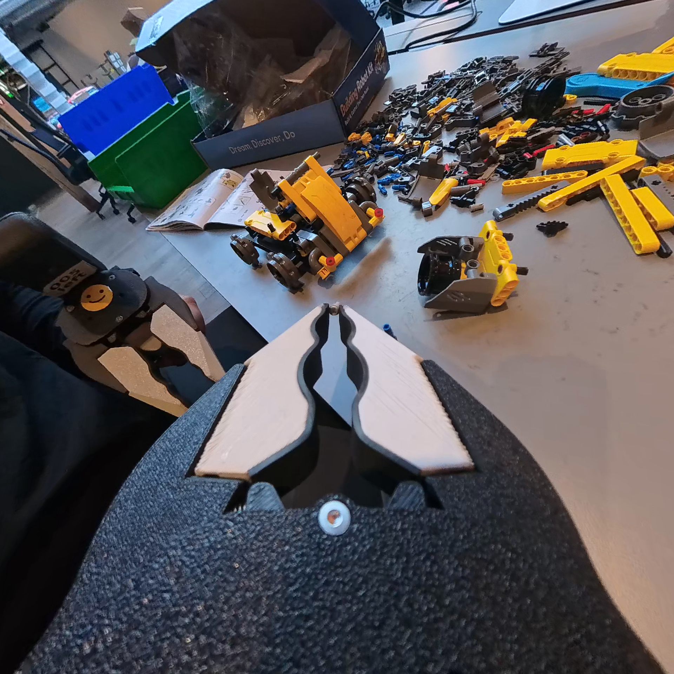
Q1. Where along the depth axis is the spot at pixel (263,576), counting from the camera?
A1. around 44 millimeters

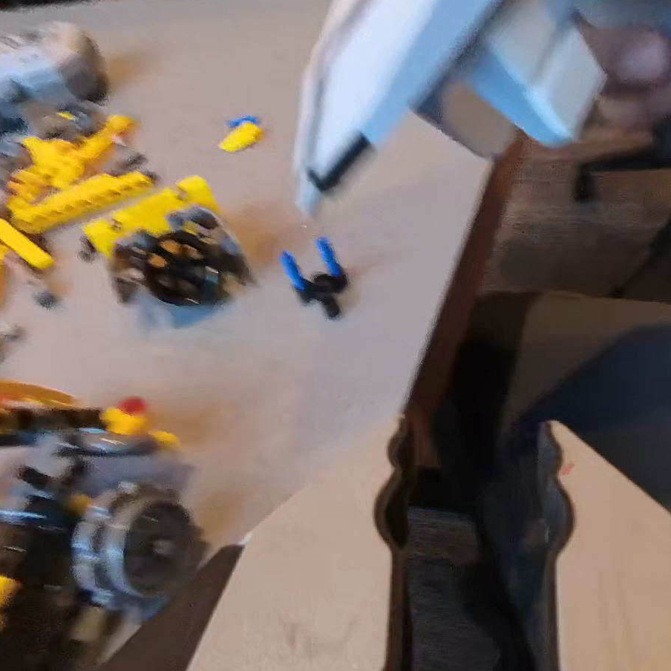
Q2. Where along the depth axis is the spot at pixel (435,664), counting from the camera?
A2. around 744 millimeters

